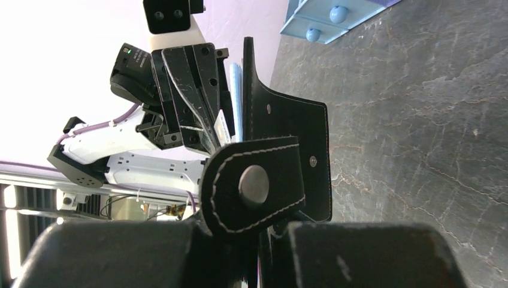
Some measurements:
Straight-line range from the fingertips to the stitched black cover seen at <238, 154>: 8.7 cm.
